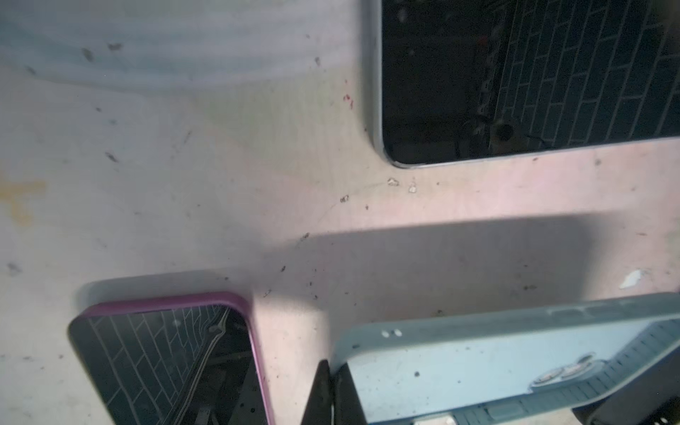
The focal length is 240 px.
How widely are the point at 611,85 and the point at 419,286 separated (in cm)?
10.1

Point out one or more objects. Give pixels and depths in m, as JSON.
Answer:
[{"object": "light blue case", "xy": [478, 367], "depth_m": 0.096}, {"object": "purple-rimmed phone", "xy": [165, 360], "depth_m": 0.104}, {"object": "grey-rimmed phone", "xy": [515, 73], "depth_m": 0.085}]

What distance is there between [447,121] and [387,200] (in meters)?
0.034

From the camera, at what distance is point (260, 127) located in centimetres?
8.7

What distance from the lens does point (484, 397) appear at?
112 millimetres

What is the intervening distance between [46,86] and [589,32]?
18.1cm

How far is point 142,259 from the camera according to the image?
0.098 meters

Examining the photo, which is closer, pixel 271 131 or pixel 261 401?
pixel 271 131

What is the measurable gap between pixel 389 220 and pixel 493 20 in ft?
0.234

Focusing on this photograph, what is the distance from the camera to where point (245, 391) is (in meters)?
0.115

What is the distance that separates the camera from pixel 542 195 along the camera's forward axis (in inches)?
4.23

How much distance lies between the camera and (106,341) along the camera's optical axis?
0.098 metres

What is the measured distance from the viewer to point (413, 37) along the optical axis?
7.6 centimetres

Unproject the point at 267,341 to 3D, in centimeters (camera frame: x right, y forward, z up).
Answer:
(-3.1, 11.8, -5.0)

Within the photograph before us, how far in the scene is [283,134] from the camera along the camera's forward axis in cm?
8.8

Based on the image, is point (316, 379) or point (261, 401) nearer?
point (316, 379)

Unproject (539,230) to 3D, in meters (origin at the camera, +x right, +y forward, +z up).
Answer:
(0.099, 0.113, 0.001)
